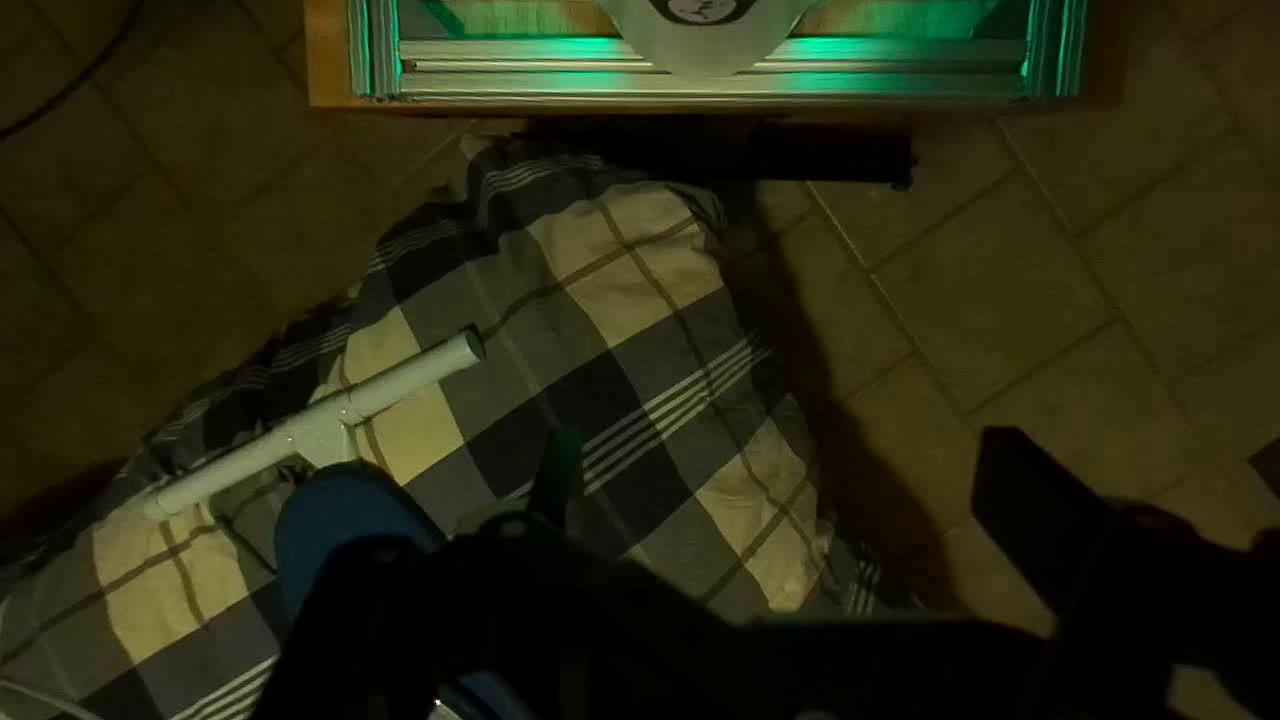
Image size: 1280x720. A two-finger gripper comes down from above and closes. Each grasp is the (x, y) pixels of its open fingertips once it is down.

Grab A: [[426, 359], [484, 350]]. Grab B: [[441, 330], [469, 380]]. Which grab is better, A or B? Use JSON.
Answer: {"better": "B", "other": "finger_hits_object"}

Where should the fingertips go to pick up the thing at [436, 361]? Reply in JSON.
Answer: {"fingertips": [[438, 323], [459, 389]]}

